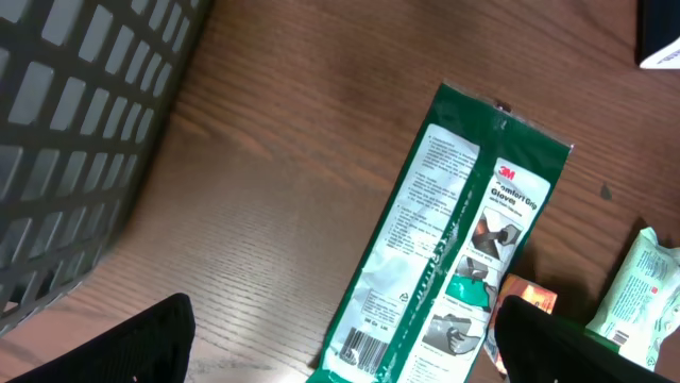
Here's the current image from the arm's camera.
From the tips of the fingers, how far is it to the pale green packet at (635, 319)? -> 35.1 centimeters.
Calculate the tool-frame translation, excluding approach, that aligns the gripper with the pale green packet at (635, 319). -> 26.6 centimeters to the right, then 16.8 centimeters down.
